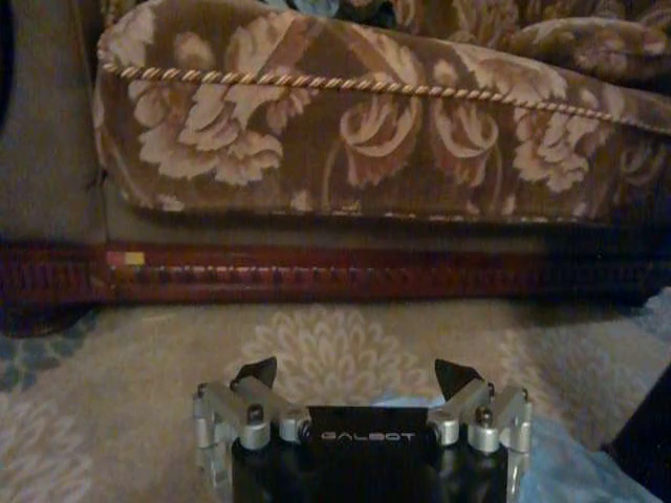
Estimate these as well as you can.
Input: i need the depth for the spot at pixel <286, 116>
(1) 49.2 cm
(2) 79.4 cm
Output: (1) 49.2 cm
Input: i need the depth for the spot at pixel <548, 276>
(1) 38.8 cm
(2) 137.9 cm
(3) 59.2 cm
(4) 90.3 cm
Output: (4) 90.3 cm
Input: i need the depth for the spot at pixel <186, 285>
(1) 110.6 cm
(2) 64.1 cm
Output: (2) 64.1 cm
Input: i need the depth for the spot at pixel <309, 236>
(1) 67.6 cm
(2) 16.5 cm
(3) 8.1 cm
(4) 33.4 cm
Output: (1) 67.6 cm
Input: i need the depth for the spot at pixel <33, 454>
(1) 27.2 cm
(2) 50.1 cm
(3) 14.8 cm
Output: (2) 50.1 cm
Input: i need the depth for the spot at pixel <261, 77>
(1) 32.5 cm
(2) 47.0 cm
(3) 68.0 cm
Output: (2) 47.0 cm
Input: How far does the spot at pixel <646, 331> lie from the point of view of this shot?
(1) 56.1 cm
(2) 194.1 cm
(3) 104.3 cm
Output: (3) 104.3 cm
